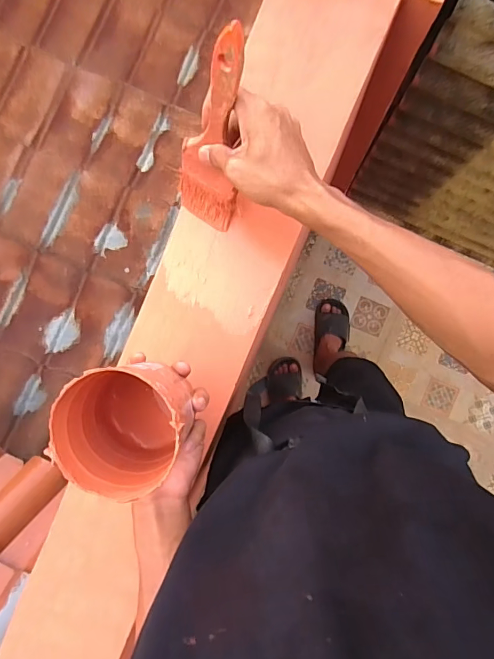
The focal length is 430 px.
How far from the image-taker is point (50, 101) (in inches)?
72.04

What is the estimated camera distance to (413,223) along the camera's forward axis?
1339 mm

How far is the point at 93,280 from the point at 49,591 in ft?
4.27

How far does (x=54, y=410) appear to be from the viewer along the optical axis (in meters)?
0.29

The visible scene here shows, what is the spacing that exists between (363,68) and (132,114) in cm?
156.1

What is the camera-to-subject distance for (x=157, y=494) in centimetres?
41.0

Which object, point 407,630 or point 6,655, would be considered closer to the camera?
point 407,630

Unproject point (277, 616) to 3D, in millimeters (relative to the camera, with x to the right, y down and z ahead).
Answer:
(18, 170, 240)

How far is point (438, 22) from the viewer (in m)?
0.61

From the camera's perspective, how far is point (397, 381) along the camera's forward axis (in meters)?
1.44

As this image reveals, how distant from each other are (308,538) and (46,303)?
1.62m

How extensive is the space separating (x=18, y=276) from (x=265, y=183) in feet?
5.18

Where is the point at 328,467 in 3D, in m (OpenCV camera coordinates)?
(0.074, 0.125, 0.370)

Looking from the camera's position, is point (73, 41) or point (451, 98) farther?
point (73, 41)

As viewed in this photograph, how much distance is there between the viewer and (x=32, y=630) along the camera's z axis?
485mm

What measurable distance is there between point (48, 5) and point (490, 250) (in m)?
1.99

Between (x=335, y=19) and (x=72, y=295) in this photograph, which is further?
(x=72, y=295)

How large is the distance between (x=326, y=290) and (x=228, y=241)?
3.265ft

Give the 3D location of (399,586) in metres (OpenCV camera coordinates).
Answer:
(0.085, 0.143, 0.222)

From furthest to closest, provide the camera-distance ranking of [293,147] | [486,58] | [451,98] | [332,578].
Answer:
1. [451,98]
2. [486,58]
3. [293,147]
4. [332,578]

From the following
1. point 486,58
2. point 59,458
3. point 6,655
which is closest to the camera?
point 59,458

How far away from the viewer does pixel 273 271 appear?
0.49 metres

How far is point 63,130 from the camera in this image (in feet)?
5.94
